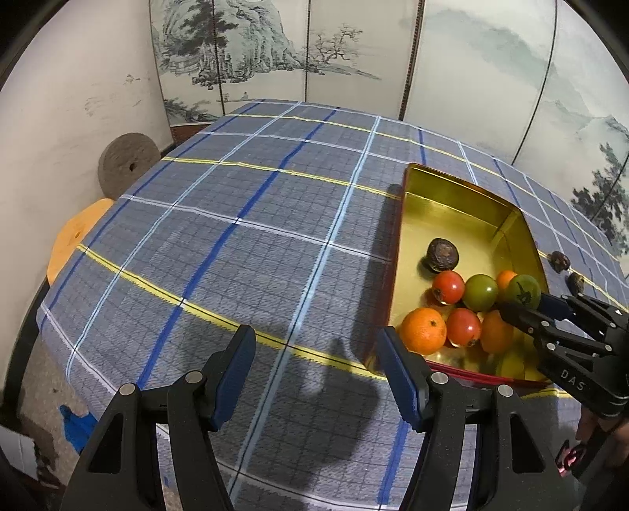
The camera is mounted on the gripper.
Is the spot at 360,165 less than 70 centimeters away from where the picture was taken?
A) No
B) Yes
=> B) Yes
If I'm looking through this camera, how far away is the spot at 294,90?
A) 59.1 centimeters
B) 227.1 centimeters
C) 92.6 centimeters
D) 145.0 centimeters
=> C) 92.6 centimeters
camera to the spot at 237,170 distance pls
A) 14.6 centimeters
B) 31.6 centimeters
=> B) 31.6 centimeters
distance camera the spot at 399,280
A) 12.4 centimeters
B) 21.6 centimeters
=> B) 21.6 centimeters
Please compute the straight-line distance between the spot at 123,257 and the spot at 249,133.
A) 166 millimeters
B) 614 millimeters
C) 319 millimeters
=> C) 319 millimeters
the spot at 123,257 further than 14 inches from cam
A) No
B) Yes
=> A) No
